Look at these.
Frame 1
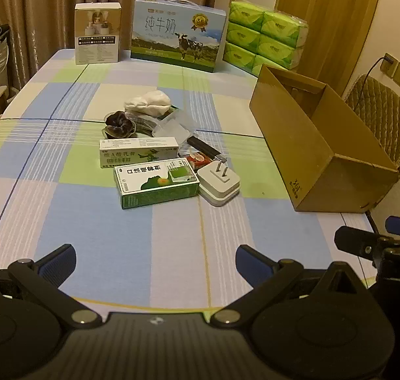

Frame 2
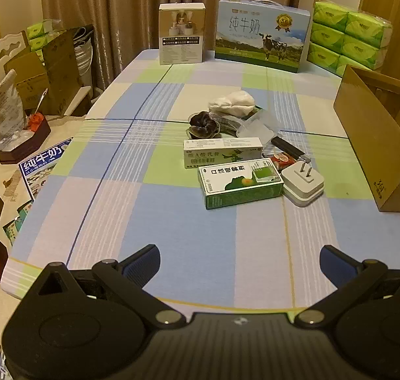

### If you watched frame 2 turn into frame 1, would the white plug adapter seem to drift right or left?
left

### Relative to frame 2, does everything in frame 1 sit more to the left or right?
left

